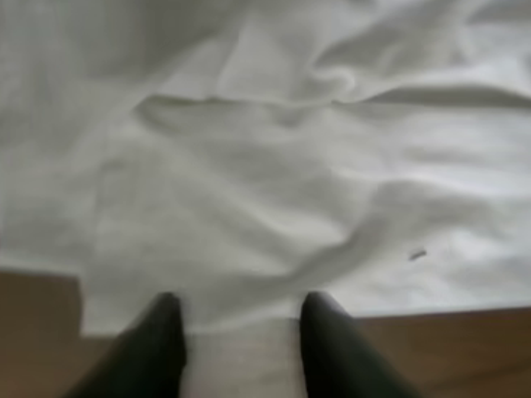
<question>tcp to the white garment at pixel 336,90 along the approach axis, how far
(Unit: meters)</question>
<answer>Approx. 0.133 m</answer>
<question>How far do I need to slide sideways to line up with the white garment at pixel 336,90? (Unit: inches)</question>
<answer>1.7 in to the right</answer>
